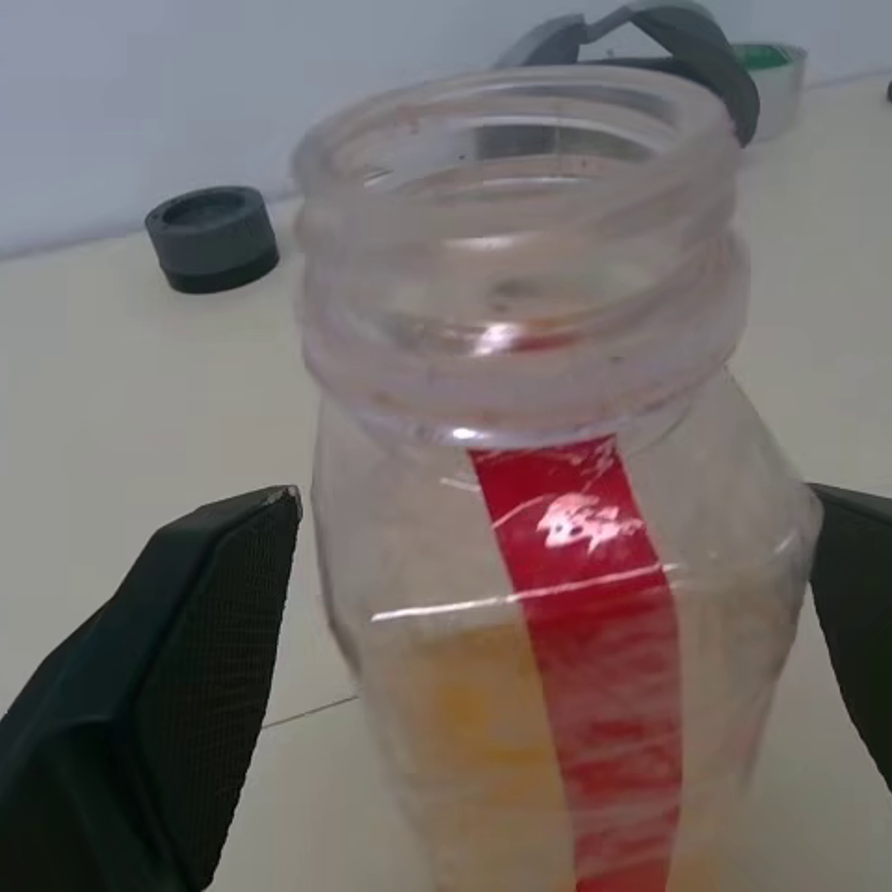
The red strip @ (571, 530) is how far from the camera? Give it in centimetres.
About 7.2 cm.
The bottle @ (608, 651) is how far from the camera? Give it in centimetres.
About 7.2 cm.
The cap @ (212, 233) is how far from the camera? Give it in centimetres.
About 34.9 cm.
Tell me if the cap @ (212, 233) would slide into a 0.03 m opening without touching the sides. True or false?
False.
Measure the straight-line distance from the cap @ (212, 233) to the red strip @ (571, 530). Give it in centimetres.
About 32.8 cm.
